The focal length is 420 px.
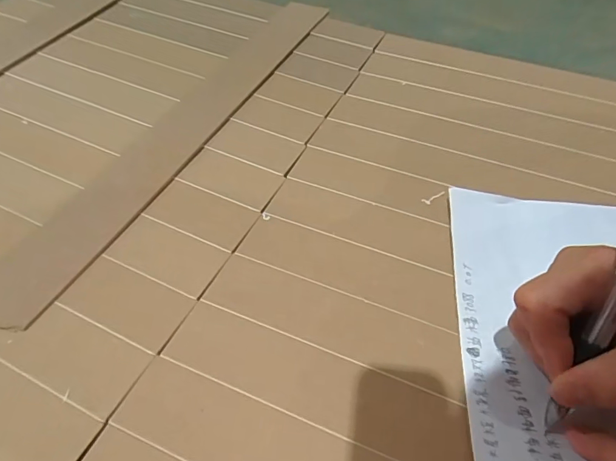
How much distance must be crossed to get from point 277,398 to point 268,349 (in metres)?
0.029

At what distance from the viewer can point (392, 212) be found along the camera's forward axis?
1.012 feet

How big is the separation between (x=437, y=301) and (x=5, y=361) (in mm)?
253

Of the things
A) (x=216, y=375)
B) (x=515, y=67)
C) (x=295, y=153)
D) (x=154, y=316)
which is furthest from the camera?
(x=515, y=67)

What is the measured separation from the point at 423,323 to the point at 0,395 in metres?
0.237

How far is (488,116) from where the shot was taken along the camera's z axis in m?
0.372

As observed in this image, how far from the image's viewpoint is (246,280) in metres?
0.278

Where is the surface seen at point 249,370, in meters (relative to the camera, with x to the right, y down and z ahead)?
(-0.033, 0.079, 0.239)

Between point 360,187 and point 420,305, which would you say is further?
point 360,187

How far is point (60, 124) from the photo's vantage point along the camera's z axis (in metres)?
0.380

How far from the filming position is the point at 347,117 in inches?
14.83

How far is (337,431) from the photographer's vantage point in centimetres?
21.5

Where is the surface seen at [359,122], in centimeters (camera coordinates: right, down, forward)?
(4.6, -9.5, 37.3)

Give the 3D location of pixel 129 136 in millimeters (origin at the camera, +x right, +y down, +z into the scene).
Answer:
(-149, -79, 367)

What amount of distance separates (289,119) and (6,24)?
1.158 ft

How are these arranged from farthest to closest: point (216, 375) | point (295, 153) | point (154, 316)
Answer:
point (295, 153), point (154, 316), point (216, 375)

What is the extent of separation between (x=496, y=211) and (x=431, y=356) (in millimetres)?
125

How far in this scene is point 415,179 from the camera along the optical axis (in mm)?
327

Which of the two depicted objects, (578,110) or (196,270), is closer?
(196,270)

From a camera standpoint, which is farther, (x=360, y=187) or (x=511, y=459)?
(x=360, y=187)

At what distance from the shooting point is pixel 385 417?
0.219 meters

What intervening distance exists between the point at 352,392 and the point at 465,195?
16.5 cm

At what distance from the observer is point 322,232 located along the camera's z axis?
0.984ft
